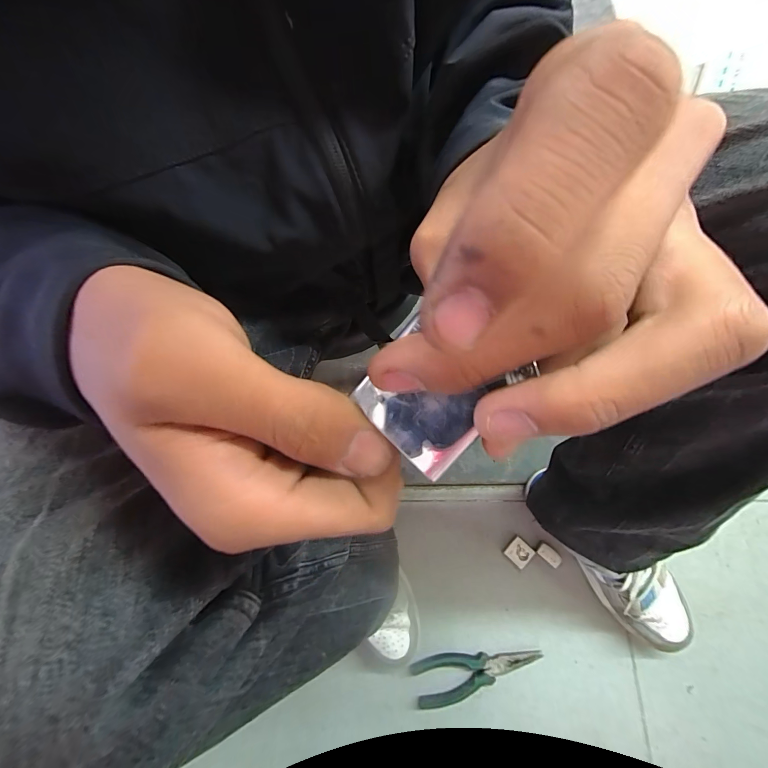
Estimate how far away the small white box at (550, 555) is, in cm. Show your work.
Edge pixels: (538, 545), (560, 564)
Actual span across the line of sight ≈ 4.7 cm
Apparent span = √((560 - 538)² + (564 - 545)²) = 29 px
Focal length ≈ 340 px
Distance from the camera = focal length × actual span / apparent span = 340 × 4.7 / 29 = 55.1 cm
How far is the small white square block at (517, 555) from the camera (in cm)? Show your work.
Edge pixels: (508, 543), (529, 562)
Actual span across the line of sight ≈ 4.6 cm
Apparent span = √((529 - 508)² + (562 - 543)²) = 28 px
Distance from the camera = focal length × actual span / apparent span = 340 × 4.6 / 28 = 55.9 cm
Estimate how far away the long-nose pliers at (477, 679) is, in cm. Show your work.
Edge pixels: (417, 706), (542, 652)
Actual span across the line of sight ≈ 20.1 cm
Apparent span = √((542 - 417)² + (706 - 652)²) = 136 px
Distance from the camera = focal length × actual span / apparent span = 340 × 20.1 / 136 = 50.3 cm
